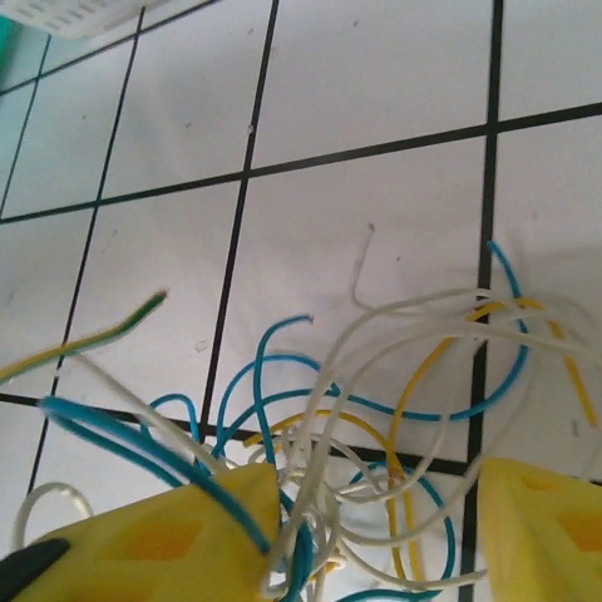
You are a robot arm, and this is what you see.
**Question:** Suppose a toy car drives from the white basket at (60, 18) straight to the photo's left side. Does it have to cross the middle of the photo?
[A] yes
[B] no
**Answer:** B

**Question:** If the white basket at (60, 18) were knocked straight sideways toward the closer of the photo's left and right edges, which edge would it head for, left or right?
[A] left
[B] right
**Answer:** A

